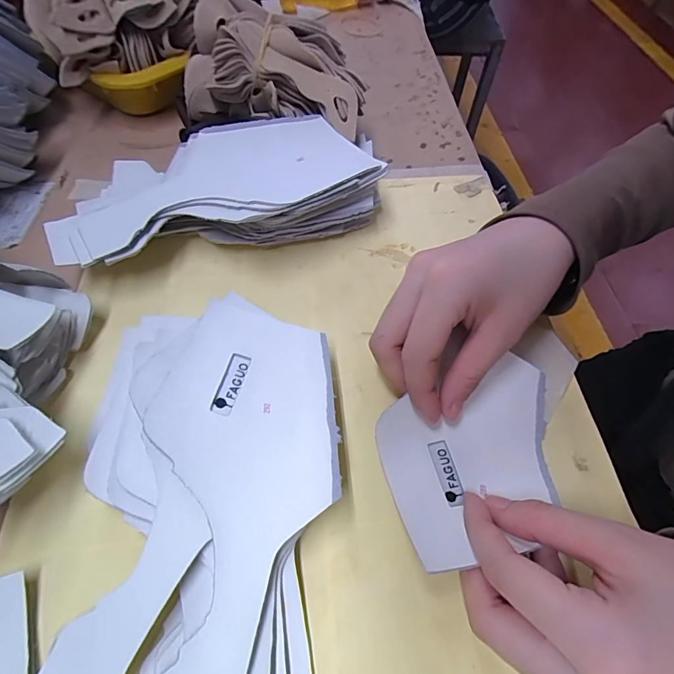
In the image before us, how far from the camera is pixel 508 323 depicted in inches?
8.25

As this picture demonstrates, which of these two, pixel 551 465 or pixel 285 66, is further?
pixel 285 66

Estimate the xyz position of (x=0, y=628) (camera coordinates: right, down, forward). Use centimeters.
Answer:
(-14.4, 12.4, 17.2)

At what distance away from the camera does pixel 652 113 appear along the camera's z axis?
6.153 feet

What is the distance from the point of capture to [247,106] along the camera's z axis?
32.7cm

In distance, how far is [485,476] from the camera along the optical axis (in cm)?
21.6

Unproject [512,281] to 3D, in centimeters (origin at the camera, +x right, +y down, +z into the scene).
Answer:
(9.0, -2.8, 20.6)

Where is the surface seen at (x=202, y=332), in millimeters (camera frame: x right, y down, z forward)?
(-76, -3, 227)

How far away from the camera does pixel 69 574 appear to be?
0.627 ft

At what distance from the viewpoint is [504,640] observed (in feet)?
0.523

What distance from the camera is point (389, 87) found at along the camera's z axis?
0.418 m

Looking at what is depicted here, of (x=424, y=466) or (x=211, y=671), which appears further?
(x=424, y=466)

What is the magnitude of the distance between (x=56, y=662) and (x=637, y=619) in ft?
0.724

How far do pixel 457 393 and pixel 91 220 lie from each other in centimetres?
25.4

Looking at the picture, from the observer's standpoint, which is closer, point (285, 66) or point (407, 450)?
point (407, 450)

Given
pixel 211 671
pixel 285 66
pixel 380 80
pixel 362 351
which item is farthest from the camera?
pixel 380 80

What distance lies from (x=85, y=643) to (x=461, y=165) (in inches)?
15.56

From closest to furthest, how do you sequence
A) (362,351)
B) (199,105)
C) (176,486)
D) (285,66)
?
(176,486) → (362,351) → (285,66) → (199,105)

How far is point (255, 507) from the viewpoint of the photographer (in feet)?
0.603

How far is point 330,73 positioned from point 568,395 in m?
0.275

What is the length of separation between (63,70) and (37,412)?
30.0 cm

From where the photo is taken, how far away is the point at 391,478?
21.2 centimetres

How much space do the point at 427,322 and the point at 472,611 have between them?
12.8 centimetres
